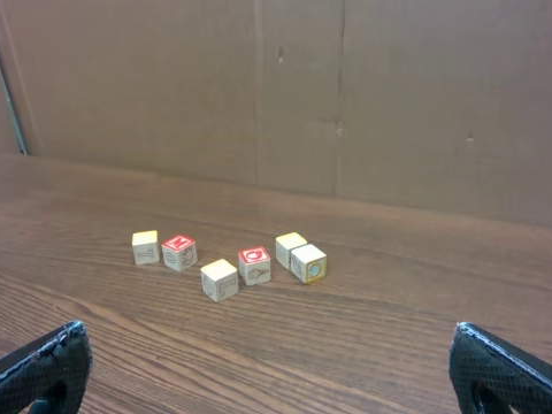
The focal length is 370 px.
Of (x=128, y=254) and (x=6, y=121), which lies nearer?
(x=128, y=254)

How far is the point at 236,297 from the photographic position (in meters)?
0.410

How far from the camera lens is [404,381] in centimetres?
30.8

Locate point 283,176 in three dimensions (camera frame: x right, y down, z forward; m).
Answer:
(0.013, -0.056, 0.682)

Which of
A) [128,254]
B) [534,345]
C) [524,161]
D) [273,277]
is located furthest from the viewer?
[524,161]

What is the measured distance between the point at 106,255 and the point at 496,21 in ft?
1.937

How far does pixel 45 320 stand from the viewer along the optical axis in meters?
0.379

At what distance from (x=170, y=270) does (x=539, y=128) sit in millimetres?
519

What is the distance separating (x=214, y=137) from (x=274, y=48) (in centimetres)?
20.1

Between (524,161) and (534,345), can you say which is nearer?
(534,345)

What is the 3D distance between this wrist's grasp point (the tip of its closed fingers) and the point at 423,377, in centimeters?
27.0

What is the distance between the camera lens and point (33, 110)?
2.973ft

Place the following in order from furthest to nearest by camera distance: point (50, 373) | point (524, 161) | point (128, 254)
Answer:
point (524, 161) > point (128, 254) > point (50, 373)

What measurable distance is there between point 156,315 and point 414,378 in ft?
0.824

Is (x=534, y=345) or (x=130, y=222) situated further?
(x=130, y=222)

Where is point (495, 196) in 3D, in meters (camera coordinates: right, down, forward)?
(0.324, -0.016, 0.557)

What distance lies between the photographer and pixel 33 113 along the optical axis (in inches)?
35.82

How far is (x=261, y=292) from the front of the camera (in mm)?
416

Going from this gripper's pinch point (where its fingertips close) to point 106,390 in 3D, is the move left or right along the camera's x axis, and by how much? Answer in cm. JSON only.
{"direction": "left", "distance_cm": 13.7}

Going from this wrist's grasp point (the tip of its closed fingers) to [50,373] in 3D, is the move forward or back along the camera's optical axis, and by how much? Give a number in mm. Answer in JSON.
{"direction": "back", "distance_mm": 18}

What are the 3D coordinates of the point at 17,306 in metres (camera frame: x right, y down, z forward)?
(-0.282, 0.109, 0.399)

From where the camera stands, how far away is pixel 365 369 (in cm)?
31.9

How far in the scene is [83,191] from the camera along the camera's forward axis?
0.703 m

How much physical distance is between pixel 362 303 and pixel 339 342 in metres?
0.064

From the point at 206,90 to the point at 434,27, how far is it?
384mm

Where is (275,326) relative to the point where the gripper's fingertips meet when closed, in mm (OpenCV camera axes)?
(1, 83, 273)

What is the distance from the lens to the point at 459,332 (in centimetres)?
9.3
